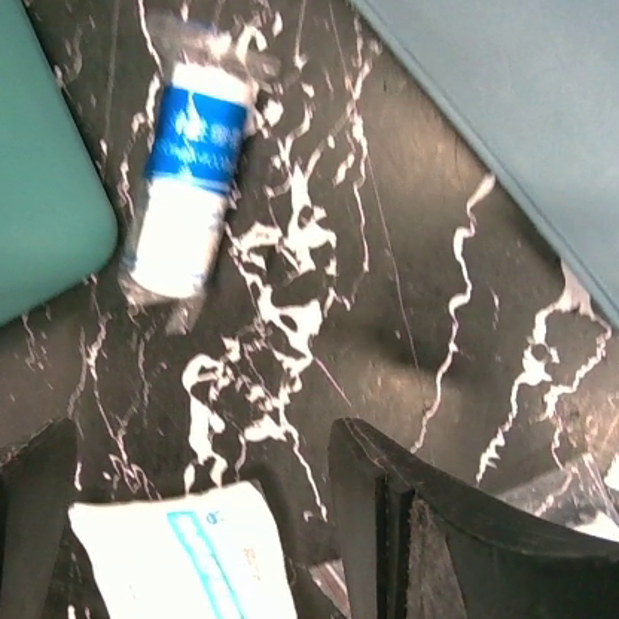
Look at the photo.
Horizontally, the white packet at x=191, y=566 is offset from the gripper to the left.
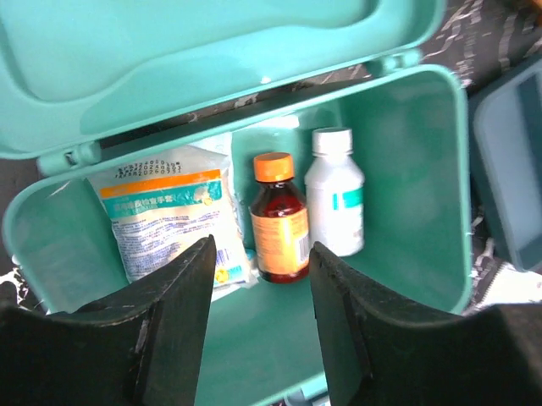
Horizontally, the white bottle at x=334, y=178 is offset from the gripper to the right.
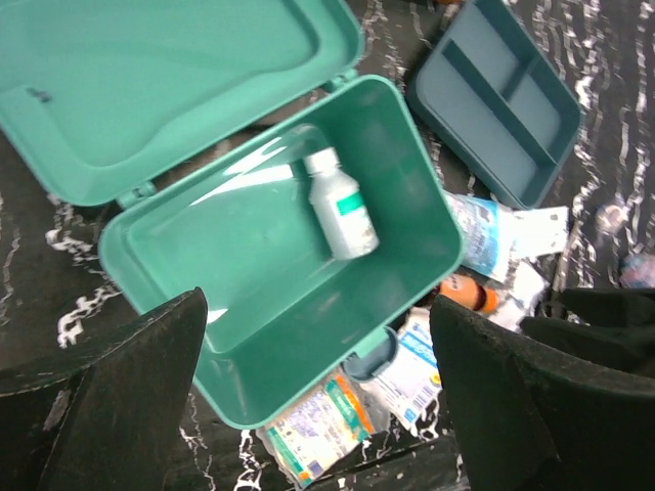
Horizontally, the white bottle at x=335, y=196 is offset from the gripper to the right.
